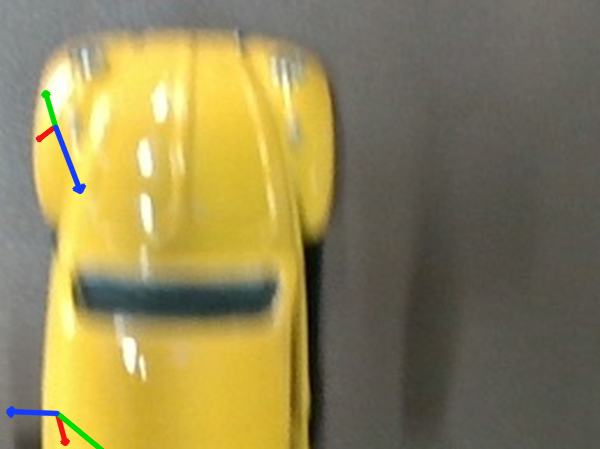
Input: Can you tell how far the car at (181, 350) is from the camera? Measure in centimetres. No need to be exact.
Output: 13 cm
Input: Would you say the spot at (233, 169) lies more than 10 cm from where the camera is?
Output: yes
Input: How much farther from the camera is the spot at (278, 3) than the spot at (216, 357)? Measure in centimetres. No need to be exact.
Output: 2 cm
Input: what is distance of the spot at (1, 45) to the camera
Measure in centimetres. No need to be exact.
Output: 15 cm
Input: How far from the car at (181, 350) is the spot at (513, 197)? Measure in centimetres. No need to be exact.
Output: 7 cm
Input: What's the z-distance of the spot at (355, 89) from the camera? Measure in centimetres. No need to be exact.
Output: 16 cm
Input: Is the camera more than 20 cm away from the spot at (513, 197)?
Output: no
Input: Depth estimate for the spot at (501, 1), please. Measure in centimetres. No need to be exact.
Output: 16 cm
